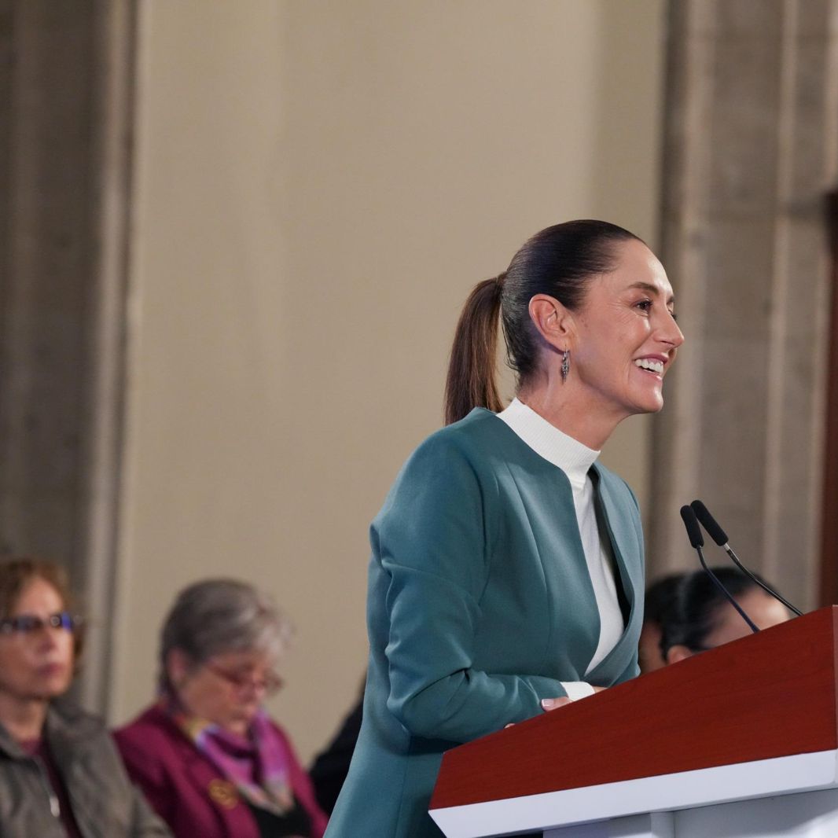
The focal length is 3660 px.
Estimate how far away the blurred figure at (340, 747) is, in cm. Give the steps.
Endpoints: (365, 680), (318, 803)
Physical size ≈ 34.2 cm
Size in the image = sqrt((365 - 318)^2 + (803 - 680)^2) = 132 px
Depth = focal length * physical size / size in the image = 3660 * 34.2 / 132 = 948.3 cm
